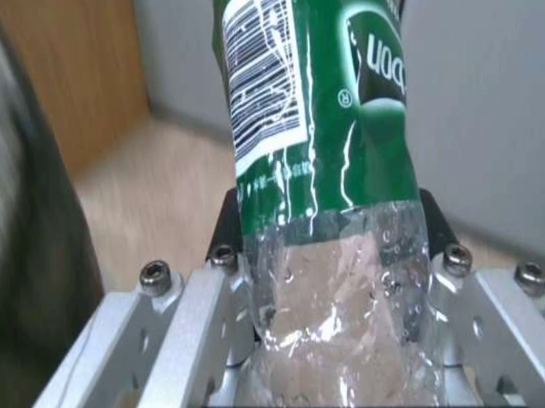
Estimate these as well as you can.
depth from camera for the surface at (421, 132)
60.3 centimeters
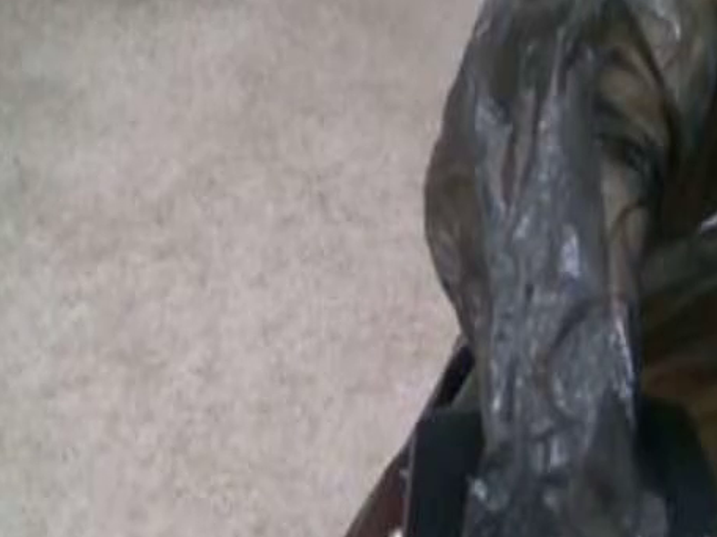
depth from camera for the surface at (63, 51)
102.2 centimeters
